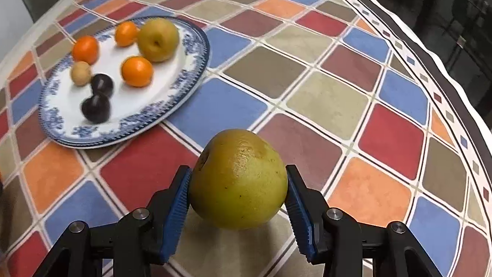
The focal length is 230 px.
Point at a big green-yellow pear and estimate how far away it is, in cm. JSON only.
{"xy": [238, 178], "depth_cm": 8.9}
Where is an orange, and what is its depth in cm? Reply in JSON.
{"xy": [136, 69], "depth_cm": 19.9}
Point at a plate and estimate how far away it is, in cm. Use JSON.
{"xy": [136, 109], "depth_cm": 19.4}
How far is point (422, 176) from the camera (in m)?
0.147
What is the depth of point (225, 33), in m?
0.281
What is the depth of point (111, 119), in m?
0.186
